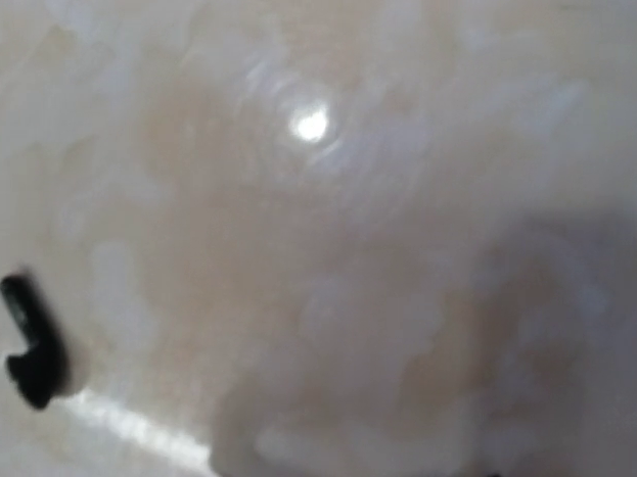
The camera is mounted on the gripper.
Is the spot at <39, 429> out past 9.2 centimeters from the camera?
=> Yes
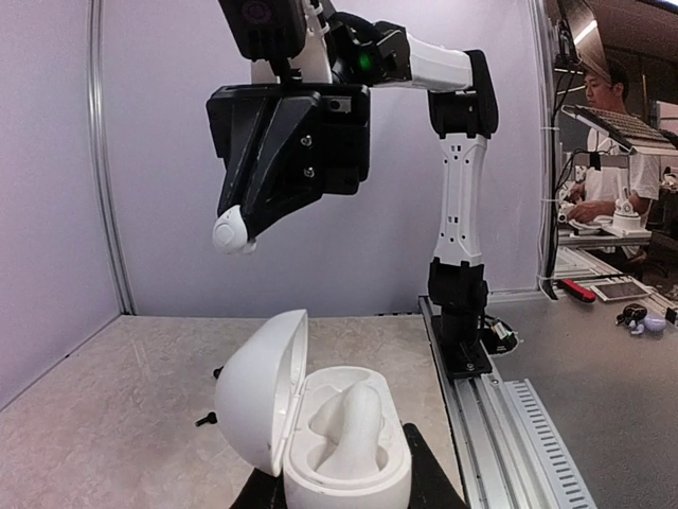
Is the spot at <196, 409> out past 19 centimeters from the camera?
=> Yes
